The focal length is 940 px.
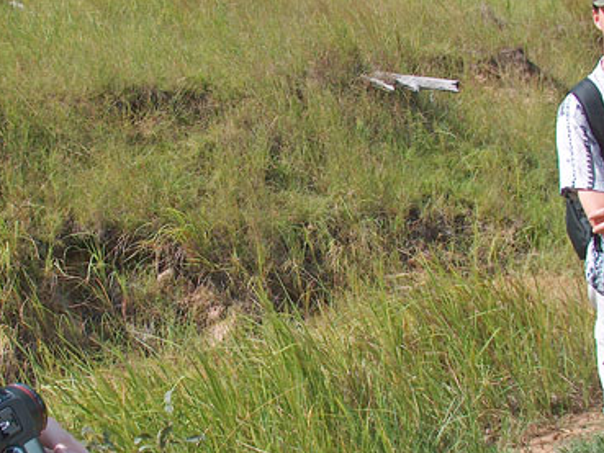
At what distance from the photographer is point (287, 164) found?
7.81m

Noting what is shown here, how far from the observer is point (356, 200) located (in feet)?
25.0

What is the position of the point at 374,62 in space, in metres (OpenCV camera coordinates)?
(0.71, -1.62, 9.32)

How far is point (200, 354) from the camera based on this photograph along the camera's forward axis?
14.2ft

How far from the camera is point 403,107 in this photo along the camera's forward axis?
889 cm

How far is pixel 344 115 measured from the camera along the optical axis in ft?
27.8

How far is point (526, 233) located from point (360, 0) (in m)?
4.20

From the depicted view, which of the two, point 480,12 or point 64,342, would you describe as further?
point 480,12

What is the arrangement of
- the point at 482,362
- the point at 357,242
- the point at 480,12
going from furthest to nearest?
the point at 480,12 > the point at 357,242 > the point at 482,362

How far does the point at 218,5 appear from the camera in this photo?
10.2 metres

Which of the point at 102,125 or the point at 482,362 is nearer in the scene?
the point at 482,362

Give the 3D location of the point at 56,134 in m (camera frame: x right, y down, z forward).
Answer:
(-1.96, -0.73, 7.39)

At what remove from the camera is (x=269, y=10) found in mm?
10198

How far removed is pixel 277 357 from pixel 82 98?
13.8ft

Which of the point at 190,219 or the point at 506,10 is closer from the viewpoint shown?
the point at 190,219

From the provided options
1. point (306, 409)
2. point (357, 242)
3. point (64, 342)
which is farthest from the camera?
point (357, 242)

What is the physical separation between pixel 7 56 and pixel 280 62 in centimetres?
248

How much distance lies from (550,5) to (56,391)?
988cm

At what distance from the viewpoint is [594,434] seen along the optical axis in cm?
452

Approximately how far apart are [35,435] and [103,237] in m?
5.44

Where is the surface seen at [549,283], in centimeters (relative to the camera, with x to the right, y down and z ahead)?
(154, 36, 594)

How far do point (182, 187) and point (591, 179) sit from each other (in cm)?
433

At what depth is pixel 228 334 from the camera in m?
5.02
